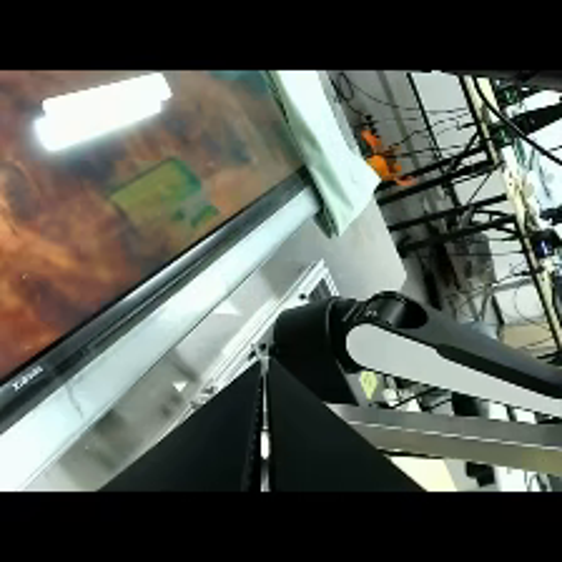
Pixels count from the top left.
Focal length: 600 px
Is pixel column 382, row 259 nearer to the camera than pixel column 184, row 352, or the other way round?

Pixel column 184, row 352, it seems.

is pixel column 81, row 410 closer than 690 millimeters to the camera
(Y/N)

Y.

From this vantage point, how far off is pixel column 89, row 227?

I'd say 534 millimeters.

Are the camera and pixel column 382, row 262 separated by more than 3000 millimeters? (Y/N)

N.

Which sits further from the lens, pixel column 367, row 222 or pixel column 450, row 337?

Pixel column 367, row 222 is the farther one.

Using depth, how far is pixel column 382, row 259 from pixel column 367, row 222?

It's about 77 millimeters.

